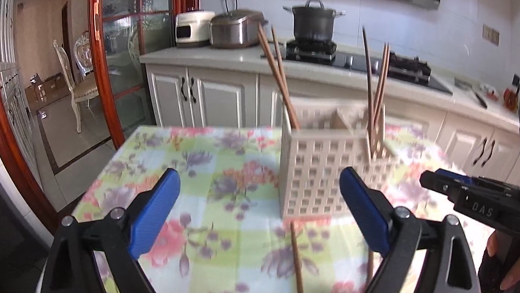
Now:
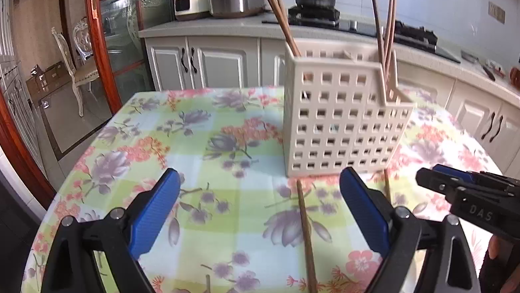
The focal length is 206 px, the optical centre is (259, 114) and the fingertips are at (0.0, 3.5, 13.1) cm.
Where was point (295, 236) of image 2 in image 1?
[288, 269]
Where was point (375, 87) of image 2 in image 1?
[360, 150]
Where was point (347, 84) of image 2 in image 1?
[336, 149]
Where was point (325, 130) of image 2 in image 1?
[316, 184]
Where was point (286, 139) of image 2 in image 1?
[282, 185]
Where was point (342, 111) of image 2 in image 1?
[331, 170]
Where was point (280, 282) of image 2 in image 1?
out of view
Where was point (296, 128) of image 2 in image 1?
[291, 184]
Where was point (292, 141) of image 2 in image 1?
[287, 194]
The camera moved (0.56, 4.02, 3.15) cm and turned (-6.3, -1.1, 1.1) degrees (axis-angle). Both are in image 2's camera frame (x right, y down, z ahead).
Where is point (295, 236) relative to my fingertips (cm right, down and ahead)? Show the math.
In image 1: (288, 269)
Lens distortion: too large to triangulate
Depth by eye ≈ 17.7 cm
Right of the camera ≈ 3.6 cm
Down from the camera ≈ 12.2 cm
From the fingertips = (right, down, depth) − fingertips = (3.6, 12.2, 17.7) − (0.0, 3.5, 13.1) = (3.6, 8.7, 4.6) cm
Between the fingers? no
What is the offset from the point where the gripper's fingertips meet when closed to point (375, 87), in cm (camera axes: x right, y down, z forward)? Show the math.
In image 1: (360, 150)
Lens distortion: too large to triangulate
Depth by eye ≈ 17.1 cm
Right of the camera ≈ 10.9 cm
Down from the camera ≈ -2.5 cm
From the fingertips = (right, down, depth) − fingertips = (10.9, -2.5, 17.1) − (0.0, 3.5, 13.1) = (10.9, -6.0, 4.0) cm
Between the fingers? no
